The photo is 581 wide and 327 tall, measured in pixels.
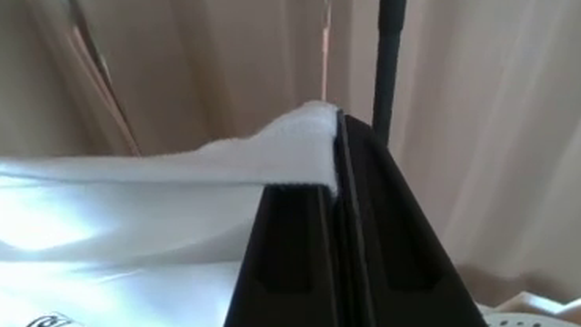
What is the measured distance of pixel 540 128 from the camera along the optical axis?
0.889m

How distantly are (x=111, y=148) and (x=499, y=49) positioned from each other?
0.707 meters

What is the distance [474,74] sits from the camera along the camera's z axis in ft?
2.641

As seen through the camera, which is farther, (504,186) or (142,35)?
(504,186)

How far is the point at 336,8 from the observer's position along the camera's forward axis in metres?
0.704

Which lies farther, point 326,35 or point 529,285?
point 529,285

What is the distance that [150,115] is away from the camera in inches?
35.50

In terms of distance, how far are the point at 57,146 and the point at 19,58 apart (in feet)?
0.687

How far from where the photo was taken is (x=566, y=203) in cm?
102.4

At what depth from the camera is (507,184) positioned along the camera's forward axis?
1.024 meters

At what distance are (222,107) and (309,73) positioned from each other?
0.541 feet

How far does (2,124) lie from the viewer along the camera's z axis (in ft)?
3.049

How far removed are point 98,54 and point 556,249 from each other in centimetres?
104.2

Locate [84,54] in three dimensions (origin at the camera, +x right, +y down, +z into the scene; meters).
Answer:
(-0.312, -0.167, 0.778)

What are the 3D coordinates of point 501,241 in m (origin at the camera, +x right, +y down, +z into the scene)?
(0.483, 0.177, 1.172)

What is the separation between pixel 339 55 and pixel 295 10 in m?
0.094

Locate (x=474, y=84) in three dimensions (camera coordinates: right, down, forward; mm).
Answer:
(296, -128, 819)

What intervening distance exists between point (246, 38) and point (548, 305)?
116.7 cm

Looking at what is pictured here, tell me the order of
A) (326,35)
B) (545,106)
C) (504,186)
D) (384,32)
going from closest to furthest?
(384,32) < (326,35) < (545,106) < (504,186)

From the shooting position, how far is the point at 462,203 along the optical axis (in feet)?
3.476

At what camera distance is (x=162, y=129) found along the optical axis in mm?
936

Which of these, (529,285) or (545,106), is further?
(529,285)

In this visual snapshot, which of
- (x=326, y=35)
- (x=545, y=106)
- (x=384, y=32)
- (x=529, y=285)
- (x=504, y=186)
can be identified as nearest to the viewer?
(x=384, y=32)
